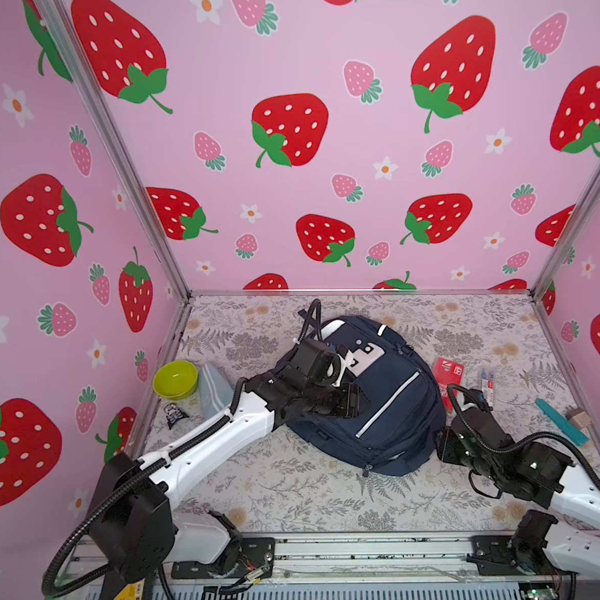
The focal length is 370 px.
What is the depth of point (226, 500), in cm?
83.1
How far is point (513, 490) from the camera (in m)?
0.560
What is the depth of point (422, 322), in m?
1.166
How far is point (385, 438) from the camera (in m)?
0.847
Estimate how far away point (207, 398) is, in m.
0.946
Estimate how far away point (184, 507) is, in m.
0.825
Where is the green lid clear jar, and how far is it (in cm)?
(184, 378), 99.5 cm
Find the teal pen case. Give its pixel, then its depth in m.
(549, 410), 0.969 m
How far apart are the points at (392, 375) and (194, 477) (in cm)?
58.0
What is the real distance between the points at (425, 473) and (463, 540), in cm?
15.2
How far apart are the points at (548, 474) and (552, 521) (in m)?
0.192
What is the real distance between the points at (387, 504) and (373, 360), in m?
0.345
